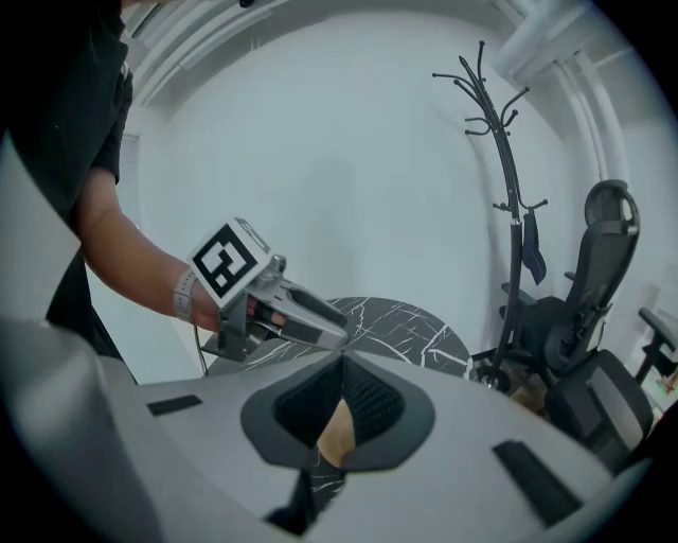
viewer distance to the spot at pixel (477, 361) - 87.3 cm
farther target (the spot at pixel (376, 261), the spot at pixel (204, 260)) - the spot at pixel (376, 261)
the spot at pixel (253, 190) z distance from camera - 77.1 cm
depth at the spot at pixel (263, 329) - 16.8 cm
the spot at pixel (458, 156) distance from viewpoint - 60.3 cm
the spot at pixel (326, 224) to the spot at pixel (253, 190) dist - 46.9 cm
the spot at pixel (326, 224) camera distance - 78.2 cm
